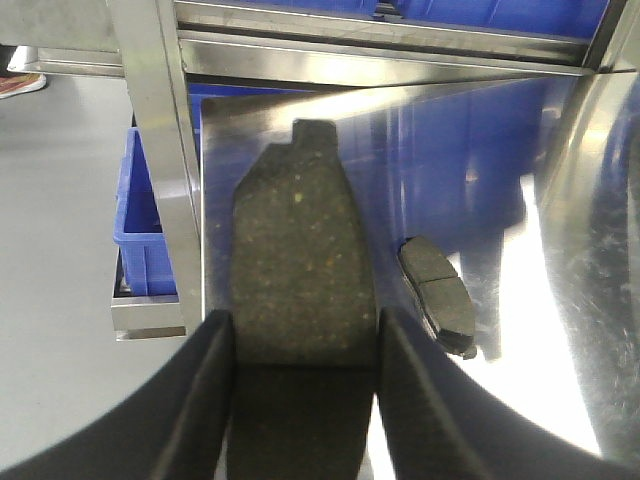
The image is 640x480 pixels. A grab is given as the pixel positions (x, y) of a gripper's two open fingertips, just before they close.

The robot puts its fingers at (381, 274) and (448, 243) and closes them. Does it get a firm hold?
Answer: Yes

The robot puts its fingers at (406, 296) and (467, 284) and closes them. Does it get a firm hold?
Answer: Yes

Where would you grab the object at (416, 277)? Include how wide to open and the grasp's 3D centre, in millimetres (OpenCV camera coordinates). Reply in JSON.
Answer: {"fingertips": [[401, 291], [471, 283]], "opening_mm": 57, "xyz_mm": [101, 53, 384]}

